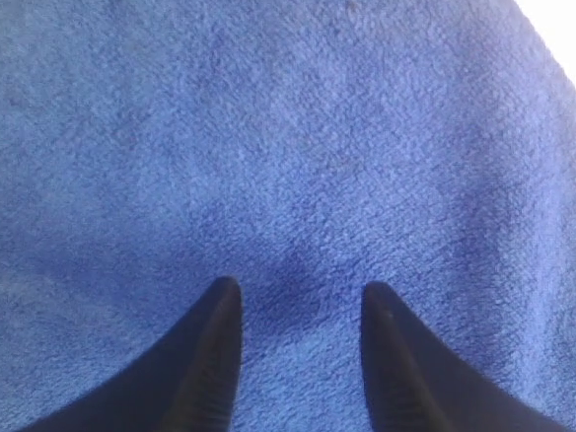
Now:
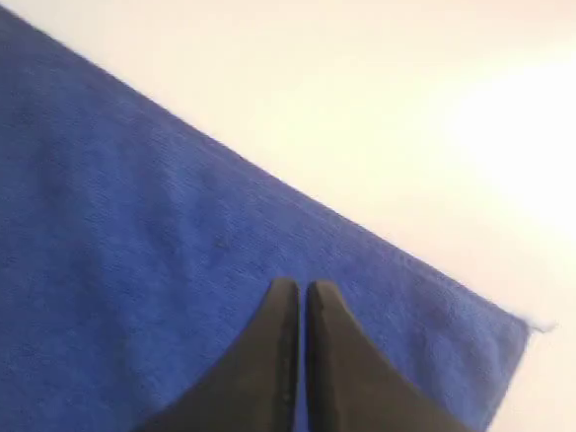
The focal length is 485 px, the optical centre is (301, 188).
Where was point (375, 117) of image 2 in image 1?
out of view
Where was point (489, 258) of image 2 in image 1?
out of view
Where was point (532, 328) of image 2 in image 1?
out of view
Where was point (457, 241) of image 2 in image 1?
out of view
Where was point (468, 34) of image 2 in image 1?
out of view
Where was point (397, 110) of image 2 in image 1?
out of view
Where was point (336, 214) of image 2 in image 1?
out of view
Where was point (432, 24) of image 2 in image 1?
out of view
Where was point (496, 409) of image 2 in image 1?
out of view
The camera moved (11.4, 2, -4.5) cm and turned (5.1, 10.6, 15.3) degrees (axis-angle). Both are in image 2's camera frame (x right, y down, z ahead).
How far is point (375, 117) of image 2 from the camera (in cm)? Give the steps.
Same point in image 1: out of view, so can't triangulate
Depth by eye ≈ 22.5 cm
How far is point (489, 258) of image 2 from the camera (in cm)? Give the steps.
Same point in image 1: out of view, so can't triangulate
Depth by eye ≈ 24.5 cm
